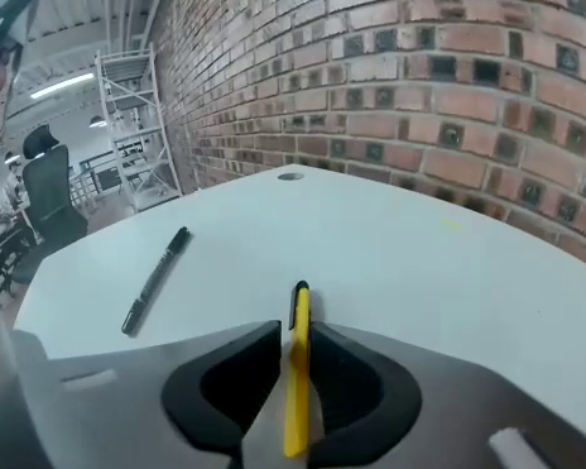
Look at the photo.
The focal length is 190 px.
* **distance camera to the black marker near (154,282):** 14.7 centimetres
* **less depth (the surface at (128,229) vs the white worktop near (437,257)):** The white worktop near (437,257)
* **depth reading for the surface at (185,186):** 200.9 centimetres
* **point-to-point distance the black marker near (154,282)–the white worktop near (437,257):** 26.9 centimetres
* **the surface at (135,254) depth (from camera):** 19.2 centimetres
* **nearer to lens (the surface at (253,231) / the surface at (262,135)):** The surface at (253,231)
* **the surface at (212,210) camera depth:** 27.8 centimetres
